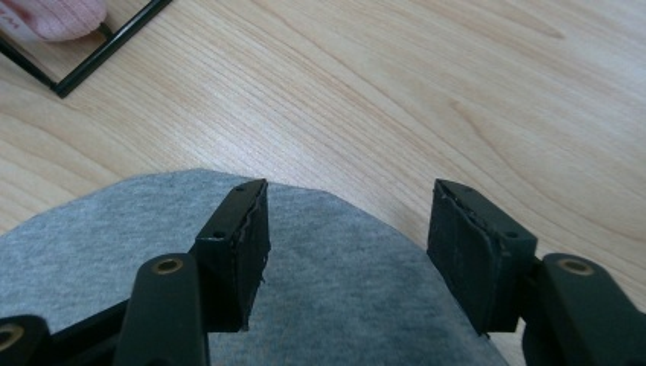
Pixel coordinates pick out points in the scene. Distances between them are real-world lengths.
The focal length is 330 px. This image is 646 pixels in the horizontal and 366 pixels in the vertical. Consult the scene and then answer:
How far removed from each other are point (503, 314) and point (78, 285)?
0.13 metres

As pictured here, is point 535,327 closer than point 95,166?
Yes

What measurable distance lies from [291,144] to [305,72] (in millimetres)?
34

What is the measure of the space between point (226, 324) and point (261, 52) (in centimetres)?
11.6

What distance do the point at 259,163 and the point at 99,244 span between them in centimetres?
6.4

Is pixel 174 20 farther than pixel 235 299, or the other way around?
pixel 174 20

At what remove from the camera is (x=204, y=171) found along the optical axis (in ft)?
0.41

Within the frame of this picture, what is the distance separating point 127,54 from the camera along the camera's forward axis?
14.8cm

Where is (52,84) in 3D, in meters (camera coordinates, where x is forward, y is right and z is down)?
(0.140, -0.115, -0.042)

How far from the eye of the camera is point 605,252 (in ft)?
0.40

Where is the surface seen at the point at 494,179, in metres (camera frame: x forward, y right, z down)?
(0.129, 0.067, -0.001)

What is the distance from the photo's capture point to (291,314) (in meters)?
0.11

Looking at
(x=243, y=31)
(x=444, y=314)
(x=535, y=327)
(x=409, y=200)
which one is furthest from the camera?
(x=243, y=31)

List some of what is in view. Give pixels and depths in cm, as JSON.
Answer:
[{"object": "grey cloth", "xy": [343, 304], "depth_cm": 10.9}]

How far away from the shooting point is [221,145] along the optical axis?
0.14 meters

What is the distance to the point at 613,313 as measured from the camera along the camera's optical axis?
0.05 m

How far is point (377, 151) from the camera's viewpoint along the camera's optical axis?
0.13 meters

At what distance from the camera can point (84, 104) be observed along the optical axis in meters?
0.14
